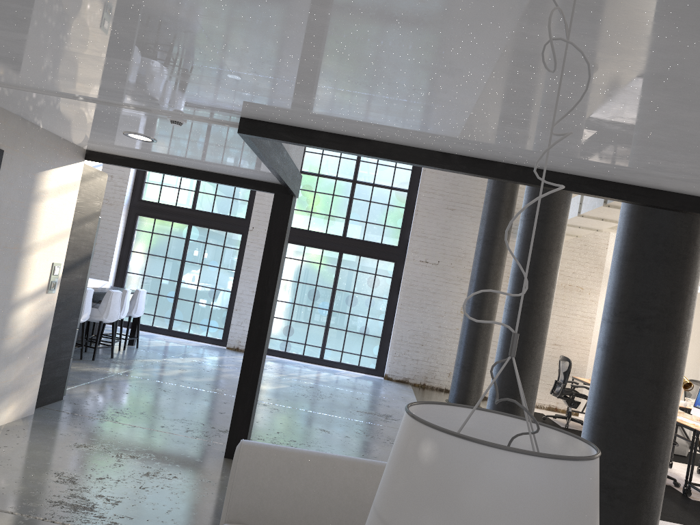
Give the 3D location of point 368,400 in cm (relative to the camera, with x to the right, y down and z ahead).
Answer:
(27, 186, 878)

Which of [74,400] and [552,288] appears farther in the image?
[552,288]

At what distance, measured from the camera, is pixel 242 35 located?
6.60 feet

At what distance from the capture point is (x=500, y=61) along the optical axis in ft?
6.04

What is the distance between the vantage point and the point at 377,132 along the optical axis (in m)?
2.91

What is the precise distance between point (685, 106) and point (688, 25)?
21.7 inches

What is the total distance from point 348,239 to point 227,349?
3084 mm

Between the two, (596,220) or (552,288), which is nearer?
(552,288)

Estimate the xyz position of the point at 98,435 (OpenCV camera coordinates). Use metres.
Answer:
(-2.02, 1.31, 4.86)

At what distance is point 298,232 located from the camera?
38.5 feet

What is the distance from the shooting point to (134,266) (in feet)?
39.1

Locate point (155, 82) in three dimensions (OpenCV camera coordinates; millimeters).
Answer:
(-884, -861, 2754)

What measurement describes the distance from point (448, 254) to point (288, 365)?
3.58 m

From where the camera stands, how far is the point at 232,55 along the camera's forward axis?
222 cm

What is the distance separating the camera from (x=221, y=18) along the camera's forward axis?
6.26ft

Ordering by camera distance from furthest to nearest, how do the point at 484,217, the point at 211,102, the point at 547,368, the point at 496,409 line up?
the point at 547,368 > the point at 484,217 > the point at 496,409 > the point at 211,102

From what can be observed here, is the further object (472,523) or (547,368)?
(547,368)

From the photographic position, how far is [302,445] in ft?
18.7

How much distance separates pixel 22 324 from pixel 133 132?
1.86 m

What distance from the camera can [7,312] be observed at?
4.48 m

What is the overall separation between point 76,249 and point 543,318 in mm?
4873

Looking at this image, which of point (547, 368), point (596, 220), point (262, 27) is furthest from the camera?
point (547, 368)

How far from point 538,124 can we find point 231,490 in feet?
6.27
